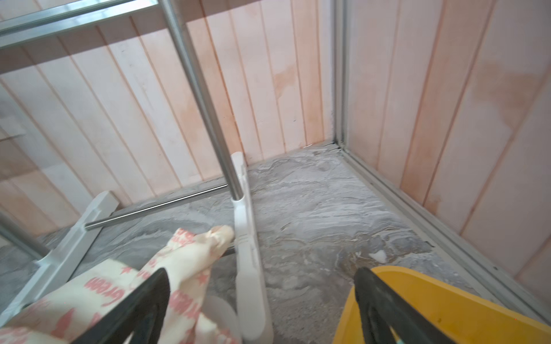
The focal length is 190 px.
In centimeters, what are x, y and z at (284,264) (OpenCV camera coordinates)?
(3.1, 13.8, 29.9)

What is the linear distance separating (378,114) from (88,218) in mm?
706

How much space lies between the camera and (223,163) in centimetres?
30.6

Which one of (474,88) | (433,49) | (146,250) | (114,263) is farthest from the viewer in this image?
(146,250)

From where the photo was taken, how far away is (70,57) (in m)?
0.39

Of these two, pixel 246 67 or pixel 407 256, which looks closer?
pixel 407 256

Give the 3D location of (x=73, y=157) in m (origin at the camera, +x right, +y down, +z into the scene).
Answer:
(-0.477, -0.028, 0.481)

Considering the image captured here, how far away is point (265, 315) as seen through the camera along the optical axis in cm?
21.4

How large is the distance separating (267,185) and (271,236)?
0.14m

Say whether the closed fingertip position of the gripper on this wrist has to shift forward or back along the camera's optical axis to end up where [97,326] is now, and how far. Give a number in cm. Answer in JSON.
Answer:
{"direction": "back", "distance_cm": 3.3}

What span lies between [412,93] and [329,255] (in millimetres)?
301

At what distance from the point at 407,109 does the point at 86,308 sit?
0.52m

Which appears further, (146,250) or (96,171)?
(96,171)

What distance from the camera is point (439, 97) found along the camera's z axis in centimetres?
29.9

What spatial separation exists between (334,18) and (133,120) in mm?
517

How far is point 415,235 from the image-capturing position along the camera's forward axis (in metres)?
0.29

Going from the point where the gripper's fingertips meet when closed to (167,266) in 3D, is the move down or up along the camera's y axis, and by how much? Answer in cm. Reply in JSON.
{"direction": "down", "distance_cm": 2.9}

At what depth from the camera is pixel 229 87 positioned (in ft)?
1.53

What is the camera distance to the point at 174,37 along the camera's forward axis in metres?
0.22

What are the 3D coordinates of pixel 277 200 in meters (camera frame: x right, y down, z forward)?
(0.028, 0.061, 0.413)

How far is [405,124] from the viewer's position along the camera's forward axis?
14.68 inches

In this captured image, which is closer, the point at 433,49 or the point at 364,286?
the point at 364,286

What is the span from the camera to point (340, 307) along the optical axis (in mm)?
241

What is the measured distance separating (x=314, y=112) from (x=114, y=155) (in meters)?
0.53

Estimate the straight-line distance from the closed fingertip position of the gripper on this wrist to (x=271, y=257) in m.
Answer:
0.23

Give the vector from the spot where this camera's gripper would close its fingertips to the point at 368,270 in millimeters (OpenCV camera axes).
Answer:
(47, -8, -7)

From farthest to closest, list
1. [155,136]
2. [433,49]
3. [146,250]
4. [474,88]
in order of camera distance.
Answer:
[155,136], [146,250], [433,49], [474,88]
